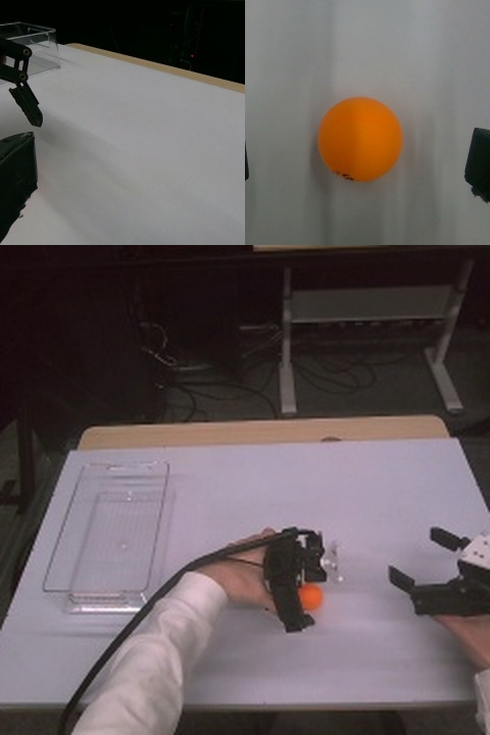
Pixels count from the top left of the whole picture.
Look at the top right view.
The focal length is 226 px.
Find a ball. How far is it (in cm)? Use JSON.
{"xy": [360, 139], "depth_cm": 9.4}
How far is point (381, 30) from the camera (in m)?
0.132
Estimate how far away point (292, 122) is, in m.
0.138
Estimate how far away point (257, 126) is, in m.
0.141
